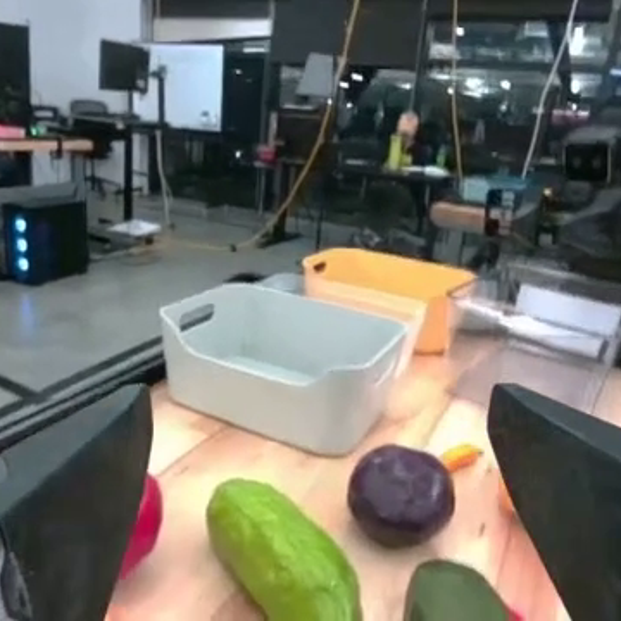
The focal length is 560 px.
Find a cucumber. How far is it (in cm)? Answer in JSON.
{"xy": [282, 554], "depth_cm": 28.3}
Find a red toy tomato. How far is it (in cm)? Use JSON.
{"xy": [147, 545], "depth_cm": 30.4}
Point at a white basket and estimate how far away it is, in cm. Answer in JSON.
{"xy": [282, 361], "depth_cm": 58.4}
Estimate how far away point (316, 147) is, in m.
4.394
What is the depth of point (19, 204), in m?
3.390
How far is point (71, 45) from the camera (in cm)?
444.7
